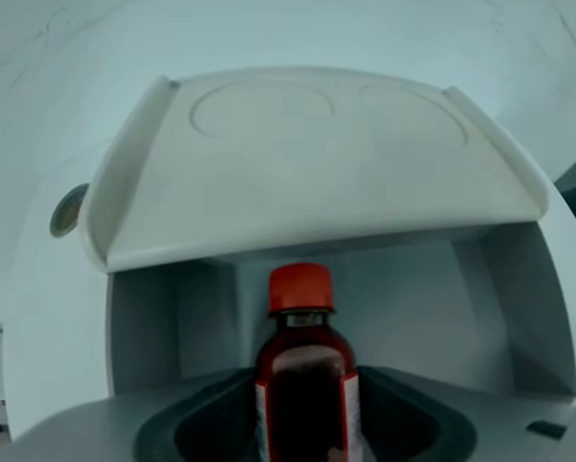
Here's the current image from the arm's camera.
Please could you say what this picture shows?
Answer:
The picture shows a dark bottle with a red cap held by a gripper in front of an open, pale compartment.
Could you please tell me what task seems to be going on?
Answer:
Moving a bottle with a gripper
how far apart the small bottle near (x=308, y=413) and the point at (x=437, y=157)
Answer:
139 millimeters
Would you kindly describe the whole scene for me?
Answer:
A gripper with dark fingertips is holding a dark reddish-brown bottle with a red cap. Behind it is a pale, open compartment with a curved white piece along its upper edge. The surrounding surface is light, and the whole scene has a cool bluish tint.
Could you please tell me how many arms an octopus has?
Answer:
An octopus has eight arms.
